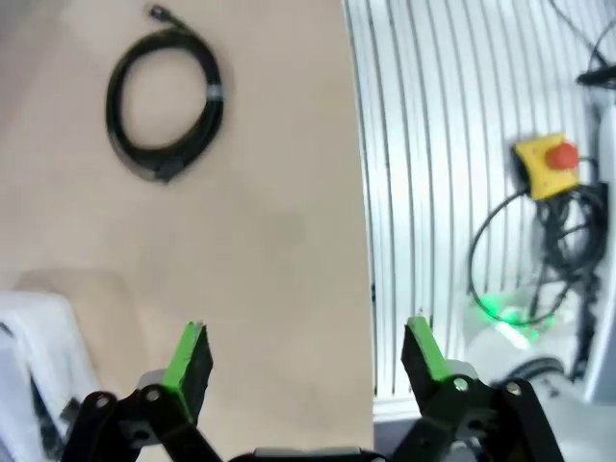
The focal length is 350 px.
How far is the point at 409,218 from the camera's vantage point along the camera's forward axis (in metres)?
0.48

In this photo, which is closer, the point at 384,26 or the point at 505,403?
the point at 505,403

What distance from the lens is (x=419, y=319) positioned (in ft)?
0.44

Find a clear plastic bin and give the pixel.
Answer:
[29,365]

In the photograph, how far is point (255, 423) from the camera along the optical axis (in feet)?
1.32

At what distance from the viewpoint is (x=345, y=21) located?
11.58 inches

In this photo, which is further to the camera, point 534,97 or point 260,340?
point 534,97

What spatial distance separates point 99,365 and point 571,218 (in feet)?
2.47

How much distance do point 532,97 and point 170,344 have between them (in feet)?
2.01

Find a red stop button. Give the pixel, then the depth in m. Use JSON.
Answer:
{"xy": [548, 162], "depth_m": 0.382}

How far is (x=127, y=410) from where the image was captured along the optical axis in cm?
8.9

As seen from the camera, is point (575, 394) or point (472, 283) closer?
point (575, 394)

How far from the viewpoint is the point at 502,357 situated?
0.43 metres

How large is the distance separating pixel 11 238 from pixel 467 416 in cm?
55.7

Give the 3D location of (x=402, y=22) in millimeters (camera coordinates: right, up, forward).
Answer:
(136, 304, 417)

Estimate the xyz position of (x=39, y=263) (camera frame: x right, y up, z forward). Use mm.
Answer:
(-364, -36, 377)

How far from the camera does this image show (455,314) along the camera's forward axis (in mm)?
508

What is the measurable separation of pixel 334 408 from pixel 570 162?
1.397 feet

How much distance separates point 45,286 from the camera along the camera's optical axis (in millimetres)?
384
